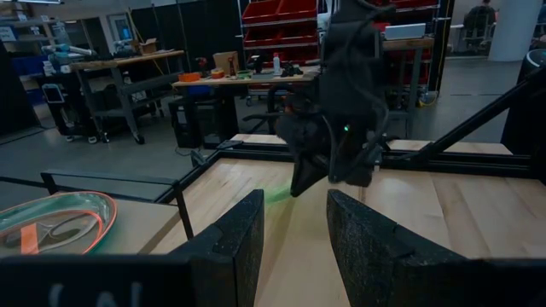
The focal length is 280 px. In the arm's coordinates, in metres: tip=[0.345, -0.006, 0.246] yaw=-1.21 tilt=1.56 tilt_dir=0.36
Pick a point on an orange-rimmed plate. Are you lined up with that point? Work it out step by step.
Orange-rimmed plate: at (60, 224)
Where the gripper would land, going straight down: below the image
Gap right in the image: about -0.235 m
Gap up in the image: about 0.141 m
Image right, in the arm's axes = (cos(yaw), sin(yaw)) = (cos(-1.21), sin(-1.21)) = (0.353, -0.936)
Image up, in the arm's axes = (-sin(yaw), cos(yaw)) = (0.936, 0.353)
Move = gap right * image right + gap up * image up = -0.235 * (0.353, -0.936) + 0.141 * (0.936, 0.353) = (0.049, 0.270) m
Target = tip + move = (0.345, -0.006) + (0.049, 0.270) = (0.394, 0.264) m
Distance to move = sqrt(0.049^2 + 0.270^2) = 0.274 m
Lined up (within 0.02 m)? 0.274 >= 0.02, so no
